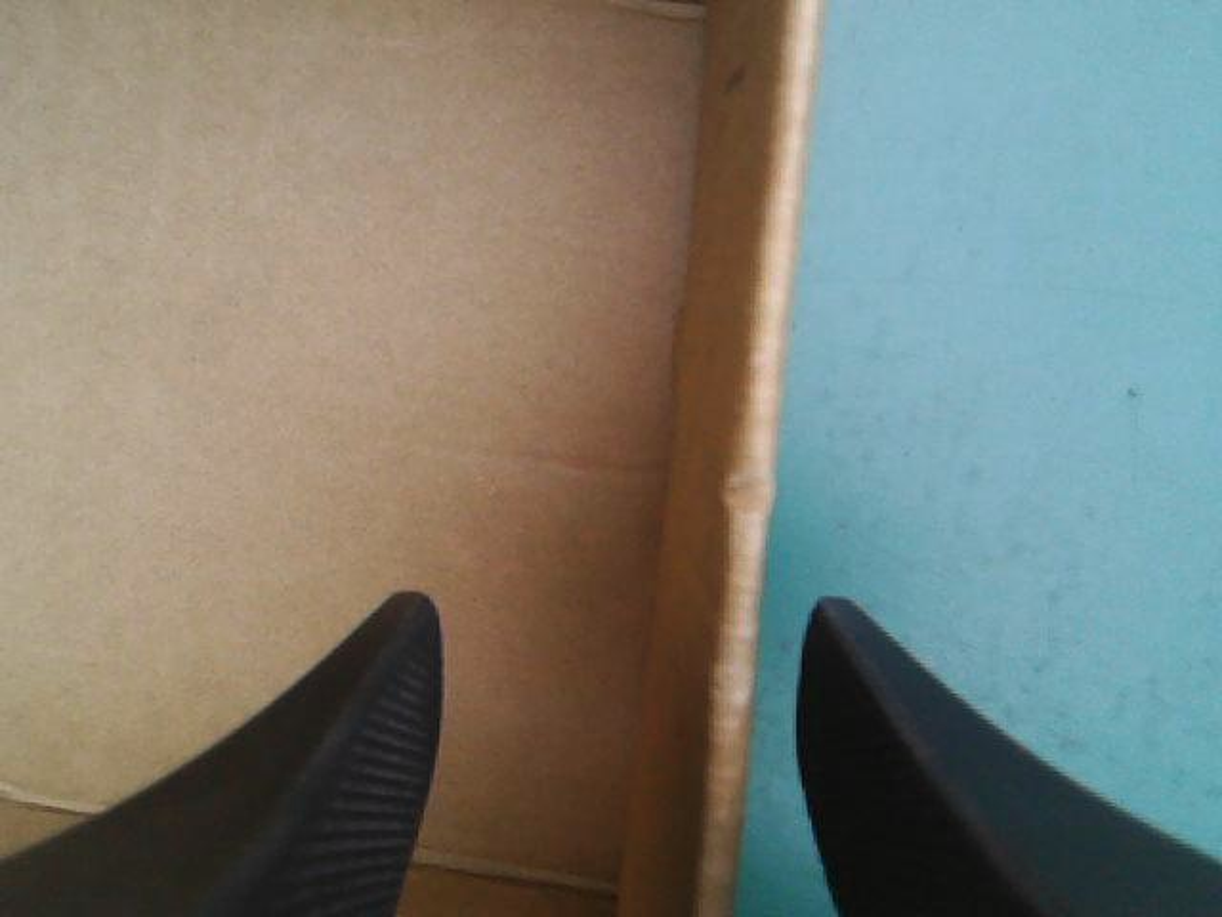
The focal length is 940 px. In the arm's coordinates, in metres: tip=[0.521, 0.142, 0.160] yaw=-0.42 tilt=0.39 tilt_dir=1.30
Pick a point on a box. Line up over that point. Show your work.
Box: pixel (392, 295)
Going straight down, the gripper lands at: (634, 583)
Gap right in the image ≈ -0.049 m
Gap up in the image ≈ 0.057 m
Image right, in the arm's axes = (cos(yaw), sin(yaw)) = (cos(-0.42), sin(-0.42)) = (0.913, -0.408)
Image up, in the arm's axes = (-sin(yaw), cos(yaw)) = (0.408, 0.913)
Move = gap right × image right + gap up × image up = -0.049 × (0.913, -0.408) + 0.057 × (0.408, 0.913) = (-0.021, 0.072) m
Goal = tip + move = (0.521, 0.142) + (-0.021, 0.072) = (0.500, 0.214) m
Distance to move = √((-0.021)² + 0.072²) = 0.075 m
Already lined up (within 0.02 m)? 0.075 ≥ 0.02, so no
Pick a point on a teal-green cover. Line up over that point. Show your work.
Teal-green cover: pixel (1003, 421)
Going straight down, the gripper lands at: (634, 583)
Gap right in the image ≈ 0.071 m
Gap up in the image ≈ 0.034 m
Image right, in the arm's axes = (cos(yaw), sin(yaw)) = (cos(-0.42), sin(-0.42)) = (0.913, -0.408)
Image up, in the arm's axes = (-sin(yaw), cos(yaw)) = (0.408, 0.913)
Move = gap right × image right + gap up × image up = 0.071 × (0.913, -0.408) + 0.034 × (0.408, 0.913) = (0.079, 0.002) m
Goal = tip + move = (0.521, 0.142) + (0.079, 0.002) = (0.600, 0.144) m
Distance to move = √(0.079² + 0.002²) = 0.079 m
Already lined up (within 0.02 m)? 0.079 ≥ 0.02, so no
